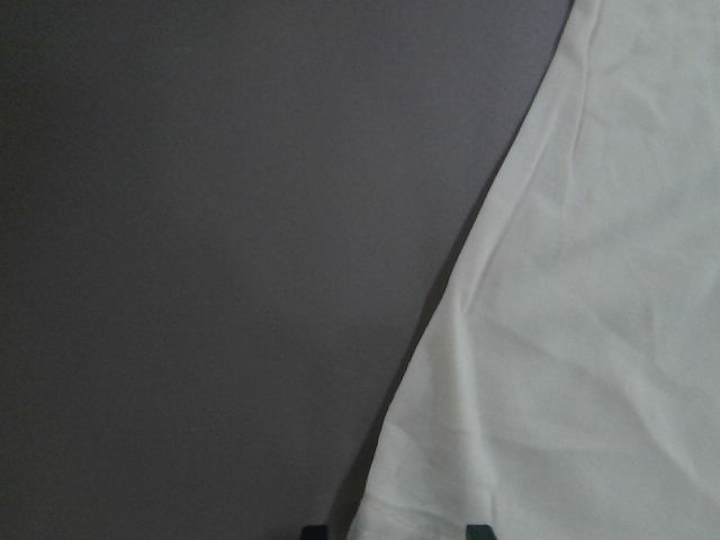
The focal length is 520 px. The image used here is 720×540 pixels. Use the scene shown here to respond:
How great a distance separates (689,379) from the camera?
181mm

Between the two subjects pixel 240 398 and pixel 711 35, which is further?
pixel 711 35

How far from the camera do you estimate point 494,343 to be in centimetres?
17.0

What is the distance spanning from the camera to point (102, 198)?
15.0 centimetres

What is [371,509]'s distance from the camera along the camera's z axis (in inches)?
6.31

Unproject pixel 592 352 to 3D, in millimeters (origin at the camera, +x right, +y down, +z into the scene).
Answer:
(78, 27, 175)

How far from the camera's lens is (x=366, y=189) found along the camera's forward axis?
0.16 metres

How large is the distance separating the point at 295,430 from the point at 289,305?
3.8 cm

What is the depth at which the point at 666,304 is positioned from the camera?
181 millimetres

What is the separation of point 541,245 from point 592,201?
0.080 feet

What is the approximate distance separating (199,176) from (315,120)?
39 mm

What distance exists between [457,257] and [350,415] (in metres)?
0.06

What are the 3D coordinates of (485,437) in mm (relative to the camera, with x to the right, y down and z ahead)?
(40, 53, 168)

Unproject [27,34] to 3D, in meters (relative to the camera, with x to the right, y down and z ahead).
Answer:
(-0.095, -0.068, 0.148)

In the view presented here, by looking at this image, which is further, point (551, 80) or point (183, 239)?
point (551, 80)

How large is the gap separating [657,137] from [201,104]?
15.4 centimetres

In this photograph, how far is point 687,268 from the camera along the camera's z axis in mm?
183

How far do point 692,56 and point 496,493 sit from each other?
168 millimetres

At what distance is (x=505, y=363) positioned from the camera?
0.17 metres

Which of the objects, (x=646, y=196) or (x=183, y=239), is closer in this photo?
(x=183, y=239)

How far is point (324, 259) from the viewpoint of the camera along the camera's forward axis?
0.528 ft
